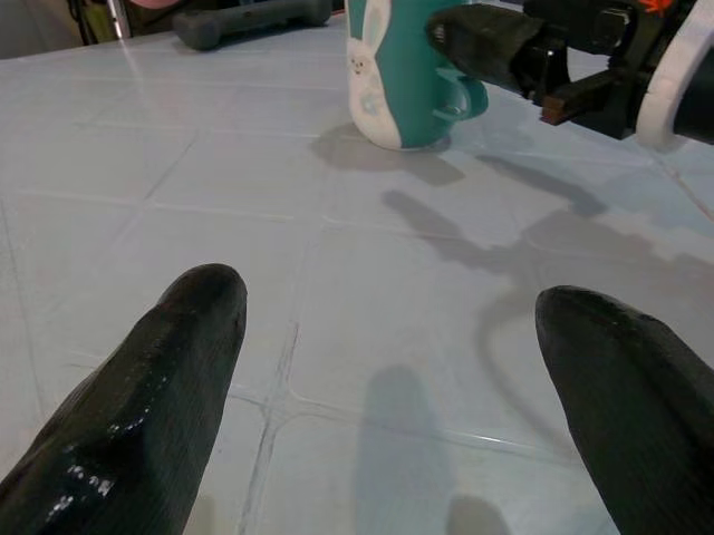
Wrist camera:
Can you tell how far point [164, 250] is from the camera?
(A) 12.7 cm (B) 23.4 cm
(B)

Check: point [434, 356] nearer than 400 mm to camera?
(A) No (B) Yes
(B)

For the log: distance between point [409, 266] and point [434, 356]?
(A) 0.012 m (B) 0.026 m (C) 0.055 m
(C)

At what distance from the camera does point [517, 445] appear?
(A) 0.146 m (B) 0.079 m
(A)

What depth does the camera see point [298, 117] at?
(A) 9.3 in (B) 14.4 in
(B)

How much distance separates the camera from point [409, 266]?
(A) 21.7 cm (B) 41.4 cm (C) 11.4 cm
(A)

